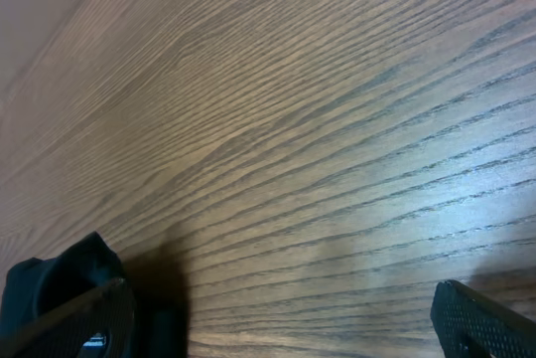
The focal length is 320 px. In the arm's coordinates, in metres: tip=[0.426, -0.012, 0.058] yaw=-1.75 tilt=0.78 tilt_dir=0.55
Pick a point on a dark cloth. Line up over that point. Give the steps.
Dark cloth: at (46, 282)
Where the gripper would land: (364, 267)
Gap right in the picture ≈ -0.166 m
Gap up in the picture ≈ -0.016 m
Picture right, in the arm's axes = (cos(yaw), sin(yaw)) = (cos(-1.75), sin(-1.75)) = (-0.178, -0.984)
Picture up, in the arm's axes = (-sin(yaw), cos(yaw)) = (0.984, -0.178)
Move = gap right × picture right + gap up × picture up = -0.166 × (-0.178, -0.984) + (-0.016) × (0.984, -0.178) = (0.014, 0.166) m
New position = tip + move = (0.426, -0.012) + (0.014, 0.166) = (0.440, 0.154) m
Distance to move = √(0.014² + 0.166²) = 0.167 m
Lined up to begin with (within 0.02 m)? 0.167 ≥ 0.02, so no
